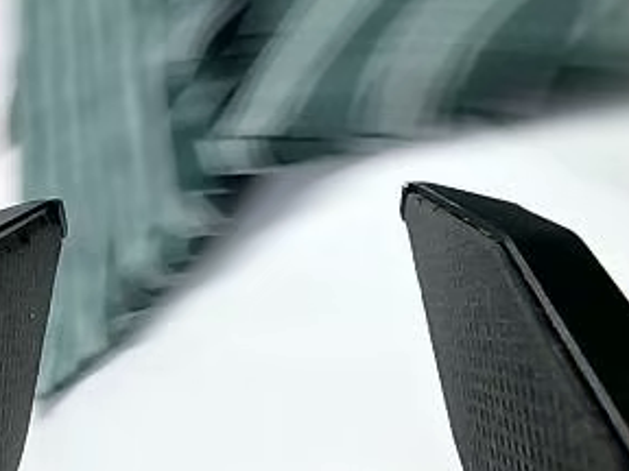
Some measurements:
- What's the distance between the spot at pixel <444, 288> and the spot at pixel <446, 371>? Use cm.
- 1.2 cm
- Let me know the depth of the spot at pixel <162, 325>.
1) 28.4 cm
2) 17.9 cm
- 1
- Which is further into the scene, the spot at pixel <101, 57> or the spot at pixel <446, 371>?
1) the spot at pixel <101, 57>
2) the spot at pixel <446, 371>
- 1
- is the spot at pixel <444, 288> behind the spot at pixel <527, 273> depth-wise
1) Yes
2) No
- 1
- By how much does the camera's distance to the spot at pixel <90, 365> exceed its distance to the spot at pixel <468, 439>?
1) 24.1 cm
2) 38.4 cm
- 1
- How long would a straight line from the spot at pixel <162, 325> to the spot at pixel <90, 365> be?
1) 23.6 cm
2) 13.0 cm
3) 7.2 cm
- 3
